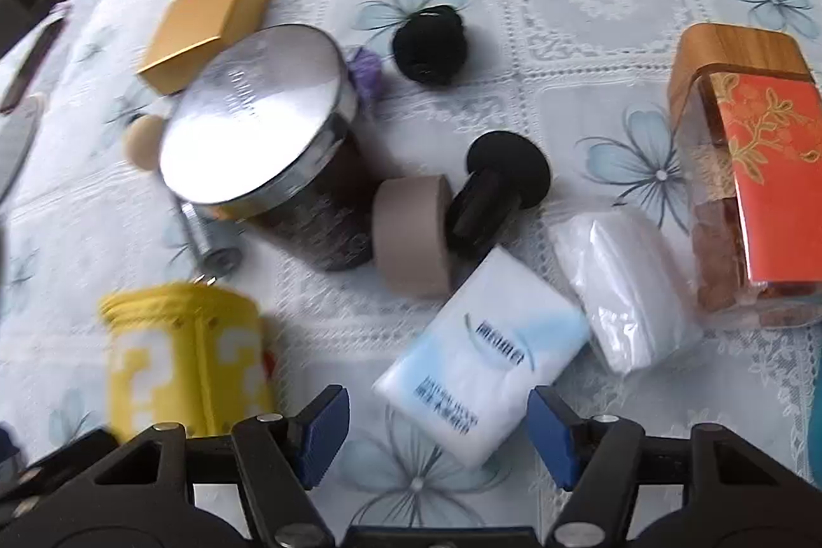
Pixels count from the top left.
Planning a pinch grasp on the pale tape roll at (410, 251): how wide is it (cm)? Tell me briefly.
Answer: 3 cm
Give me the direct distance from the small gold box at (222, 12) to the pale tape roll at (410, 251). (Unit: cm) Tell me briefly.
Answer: About 24 cm apart.
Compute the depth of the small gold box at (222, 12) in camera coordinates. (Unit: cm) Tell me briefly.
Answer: Close to 26 cm.
